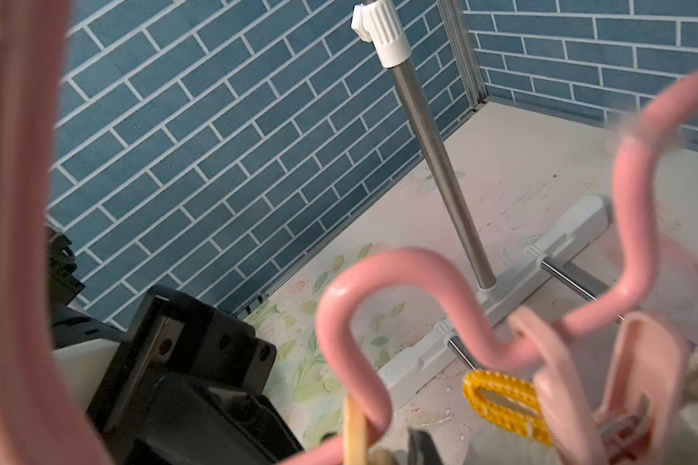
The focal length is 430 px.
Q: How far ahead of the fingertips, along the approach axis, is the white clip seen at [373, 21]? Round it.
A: 32 cm
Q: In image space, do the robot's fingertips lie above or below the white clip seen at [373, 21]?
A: below
